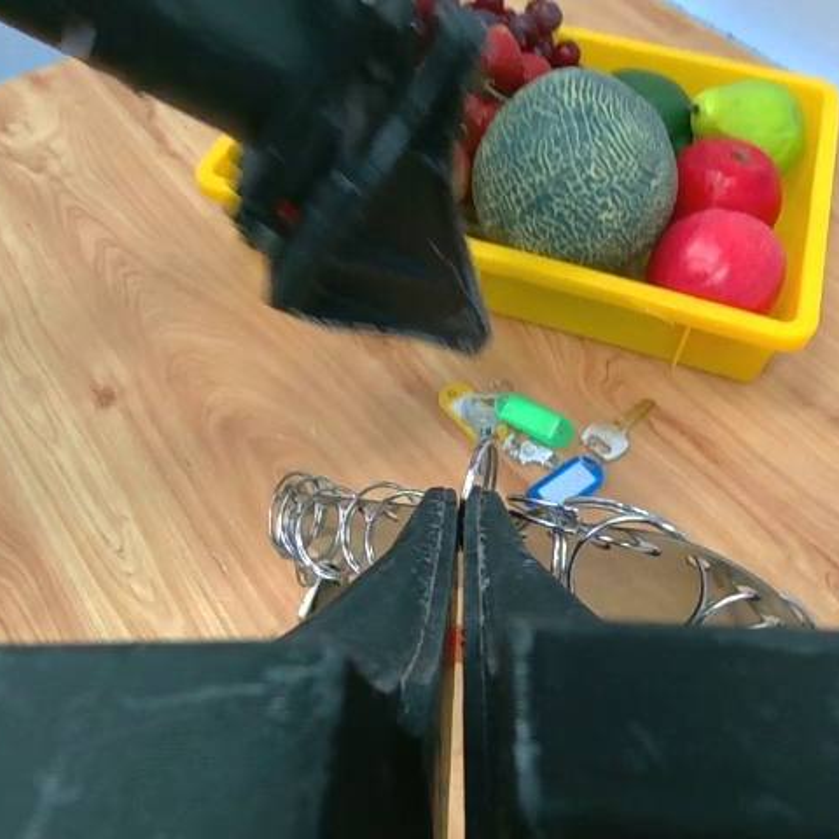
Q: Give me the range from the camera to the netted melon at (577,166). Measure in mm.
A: Roughly 393 mm.
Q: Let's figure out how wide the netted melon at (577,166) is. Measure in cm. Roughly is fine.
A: Roughly 11 cm.
